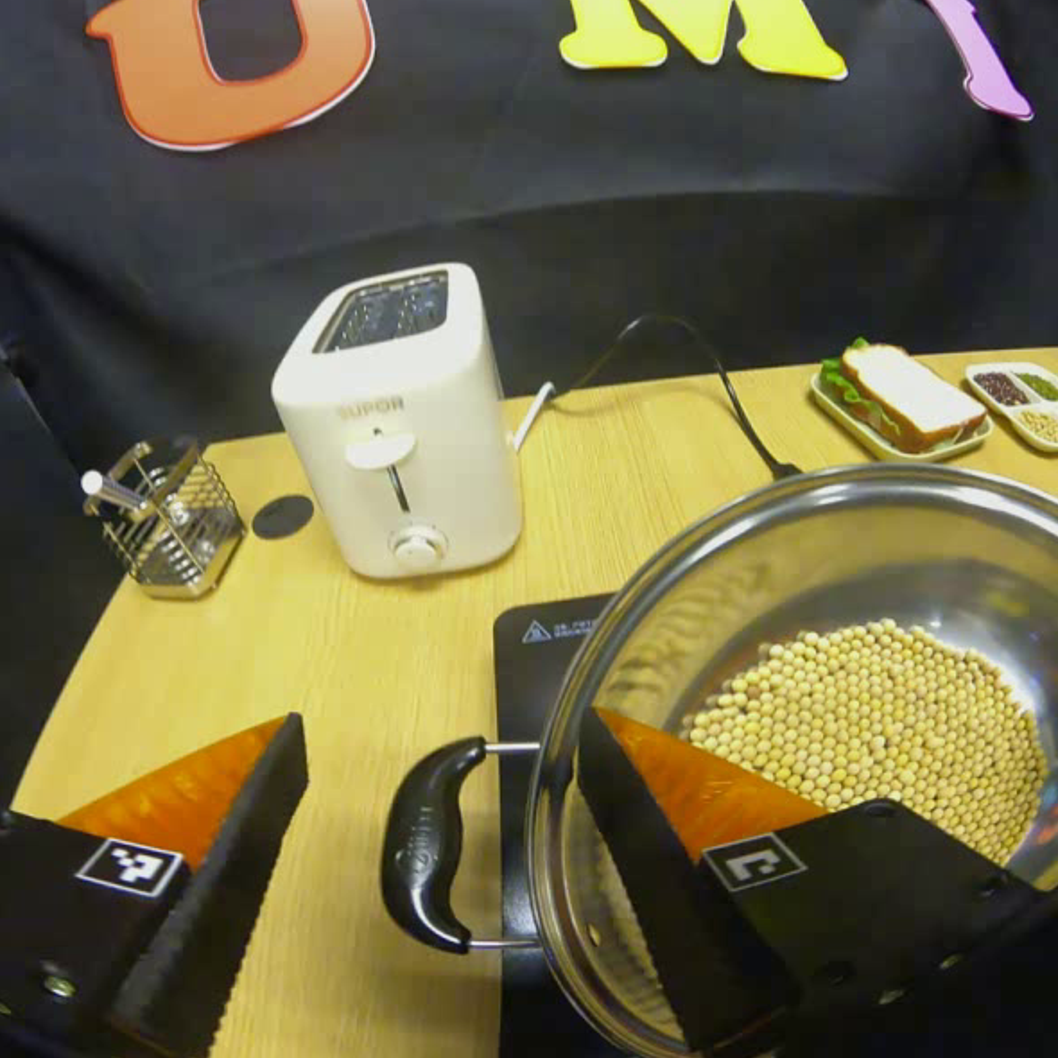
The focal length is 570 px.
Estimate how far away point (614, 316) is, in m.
0.55
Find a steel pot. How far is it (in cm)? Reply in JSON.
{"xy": [922, 544], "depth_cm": 17.9}
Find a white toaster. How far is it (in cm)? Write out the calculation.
Position in the image: (404, 420)
Endpoints: (295, 450), (502, 406)
Size in the image = √((502 − 295)² + (450 − 406)²) = 212 px
Physical size ≈ 11.2 cm
Depth = focal length × physical size ÷ size in the image = 570 × 11.2 ÷ 212 = 30.1 cm
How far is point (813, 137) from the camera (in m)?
0.40
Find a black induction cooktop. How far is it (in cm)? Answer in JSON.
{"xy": [547, 642], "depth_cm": 24.9}
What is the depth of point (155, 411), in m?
0.58
